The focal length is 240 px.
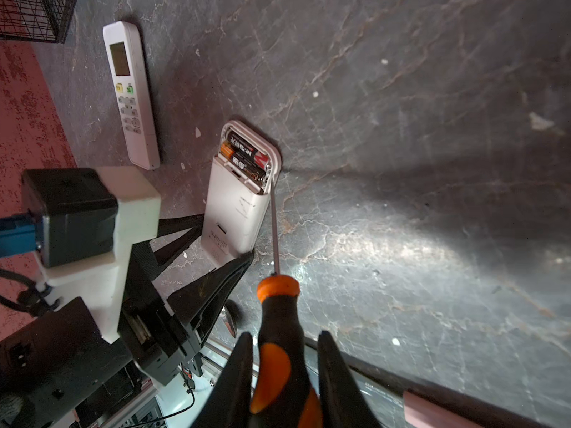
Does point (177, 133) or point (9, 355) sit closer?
point (9, 355)

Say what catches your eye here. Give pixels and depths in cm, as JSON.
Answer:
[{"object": "screwdriver", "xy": [279, 334], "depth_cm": 8.2}]

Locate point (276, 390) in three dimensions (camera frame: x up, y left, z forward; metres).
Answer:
(-0.044, 0.002, 0.066)

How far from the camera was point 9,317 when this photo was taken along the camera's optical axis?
0.499 meters

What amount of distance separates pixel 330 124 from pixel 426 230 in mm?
73

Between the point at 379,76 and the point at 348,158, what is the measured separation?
4.0 centimetres

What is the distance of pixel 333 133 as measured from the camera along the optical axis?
0.446 ft

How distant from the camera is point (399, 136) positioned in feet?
0.380

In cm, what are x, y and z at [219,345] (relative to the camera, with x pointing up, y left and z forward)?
(-16.3, 8.8, 32.3)

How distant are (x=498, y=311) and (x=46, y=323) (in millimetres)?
244

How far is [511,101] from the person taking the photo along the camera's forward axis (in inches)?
3.52

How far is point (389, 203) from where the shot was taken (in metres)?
0.129

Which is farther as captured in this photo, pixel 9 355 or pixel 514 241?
pixel 9 355

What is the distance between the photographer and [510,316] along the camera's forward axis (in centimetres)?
11.0

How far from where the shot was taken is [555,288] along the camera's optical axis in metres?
0.098

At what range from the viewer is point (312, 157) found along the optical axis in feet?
0.490

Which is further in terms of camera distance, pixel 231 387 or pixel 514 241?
pixel 514 241

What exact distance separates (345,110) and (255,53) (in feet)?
0.236
